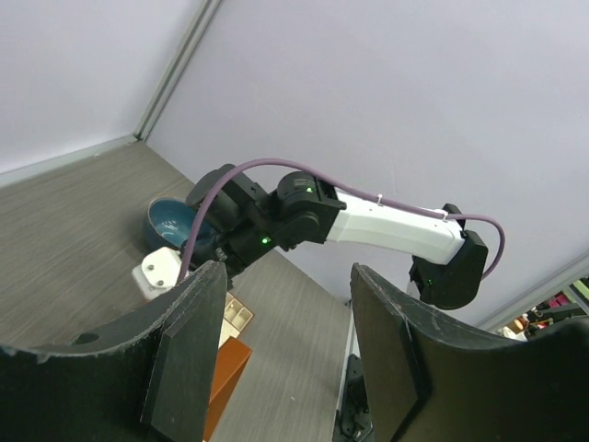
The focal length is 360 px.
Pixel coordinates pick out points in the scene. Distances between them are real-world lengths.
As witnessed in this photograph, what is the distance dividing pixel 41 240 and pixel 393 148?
700 millimetres

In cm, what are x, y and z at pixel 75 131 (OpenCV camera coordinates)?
(-43.9, -18.3, 71.5)

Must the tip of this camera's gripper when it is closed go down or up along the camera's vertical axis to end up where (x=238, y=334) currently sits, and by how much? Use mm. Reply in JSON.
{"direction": "down", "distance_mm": 182}

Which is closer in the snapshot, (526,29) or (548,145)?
(526,29)

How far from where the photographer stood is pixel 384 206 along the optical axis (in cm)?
46.0

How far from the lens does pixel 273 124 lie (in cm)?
86.5

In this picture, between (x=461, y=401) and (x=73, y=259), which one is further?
(x=73, y=259)

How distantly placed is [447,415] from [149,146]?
102.0 centimetres

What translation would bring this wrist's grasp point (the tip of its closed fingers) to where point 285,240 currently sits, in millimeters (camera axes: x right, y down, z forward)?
(-8, 3, 279)

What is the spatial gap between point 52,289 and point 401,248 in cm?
49.6

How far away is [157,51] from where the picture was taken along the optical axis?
0.768 meters

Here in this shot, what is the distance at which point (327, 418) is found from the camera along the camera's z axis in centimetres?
66.8

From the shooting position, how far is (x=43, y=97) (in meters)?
0.580

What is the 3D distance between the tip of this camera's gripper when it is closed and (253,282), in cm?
67.1

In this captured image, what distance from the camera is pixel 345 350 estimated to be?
33.15 inches

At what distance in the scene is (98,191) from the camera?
702 mm

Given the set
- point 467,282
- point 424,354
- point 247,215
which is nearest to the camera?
point 424,354

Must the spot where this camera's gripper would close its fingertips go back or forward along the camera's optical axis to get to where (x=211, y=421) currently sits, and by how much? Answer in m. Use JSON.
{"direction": "forward", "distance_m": 0.282}

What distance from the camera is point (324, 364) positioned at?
765 mm

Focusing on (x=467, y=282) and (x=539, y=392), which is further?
(x=467, y=282)

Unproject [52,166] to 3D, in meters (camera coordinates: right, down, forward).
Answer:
(-0.460, -0.107, 0.678)

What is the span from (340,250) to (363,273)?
84.7cm

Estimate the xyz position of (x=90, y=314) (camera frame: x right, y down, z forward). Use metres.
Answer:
(-0.302, 0.135, 0.528)

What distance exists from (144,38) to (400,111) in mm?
545

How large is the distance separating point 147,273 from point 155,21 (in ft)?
1.815

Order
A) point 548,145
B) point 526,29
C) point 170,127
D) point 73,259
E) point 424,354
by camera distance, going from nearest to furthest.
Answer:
point 424,354 → point 73,259 → point 526,29 → point 548,145 → point 170,127

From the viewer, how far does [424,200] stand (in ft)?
2.786
